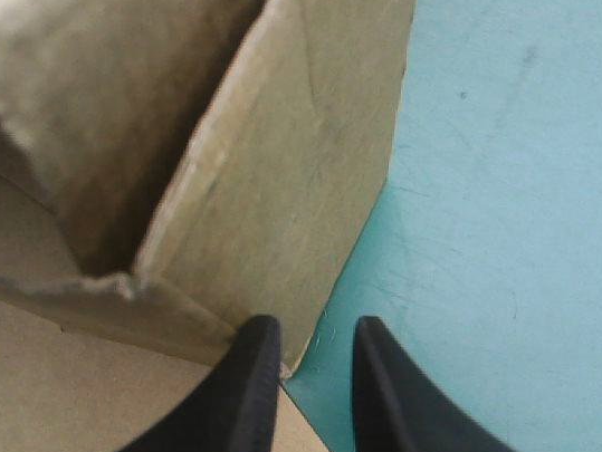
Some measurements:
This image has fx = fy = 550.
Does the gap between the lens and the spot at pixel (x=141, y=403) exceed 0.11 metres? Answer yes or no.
Yes
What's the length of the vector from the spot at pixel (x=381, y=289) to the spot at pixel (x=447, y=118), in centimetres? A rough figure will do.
About 9 centimetres
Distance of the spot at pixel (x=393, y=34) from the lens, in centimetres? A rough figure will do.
About 14 centimetres
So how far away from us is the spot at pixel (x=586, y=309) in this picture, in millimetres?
About 231 millimetres
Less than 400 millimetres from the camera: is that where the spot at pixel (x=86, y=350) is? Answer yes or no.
Yes
